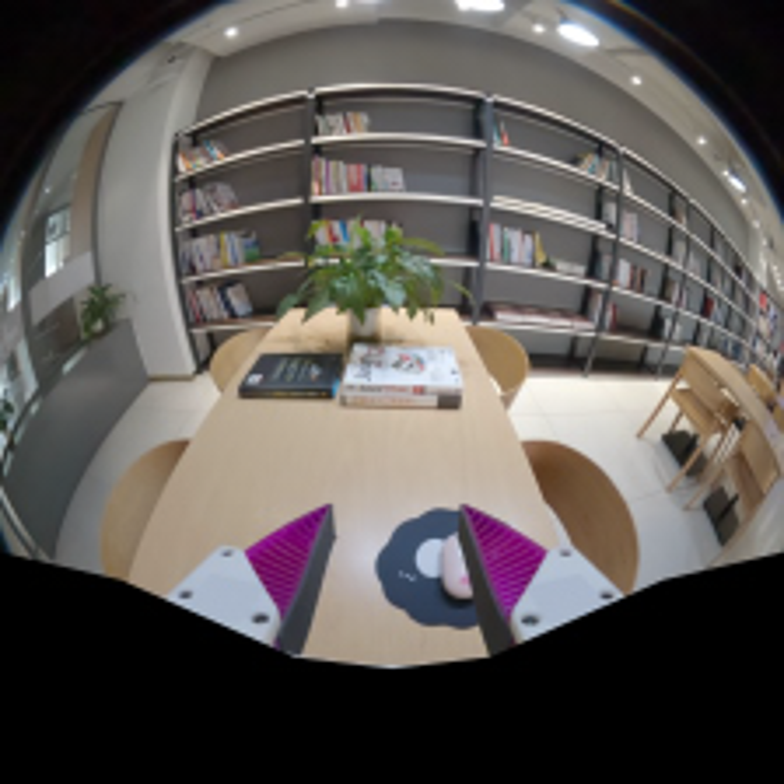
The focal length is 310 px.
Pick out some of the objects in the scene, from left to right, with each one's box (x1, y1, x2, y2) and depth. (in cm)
wooden desk: [130, 312, 556, 665]; 52.0 cm
wooden chair: [210, 329, 270, 392]; 100.2 cm
white book: [228, 284, 252, 318]; 206.2 cm
black book: [238, 354, 343, 399]; 73.1 cm
green potted plant: [276, 220, 472, 340]; 72.4 cm
white book: [343, 343, 462, 396]; 73.2 cm
black mouse pad: [374, 508, 476, 630]; 38.0 cm
white book: [382, 168, 406, 192]; 164.9 cm
pink computer mouse: [441, 536, 472, 598]; 34.1 cm
wooden chair: [466, 326, 528, 410]; 104.6 cm
wooden chair: [522, 441, 640, 595]; 54.6 cm

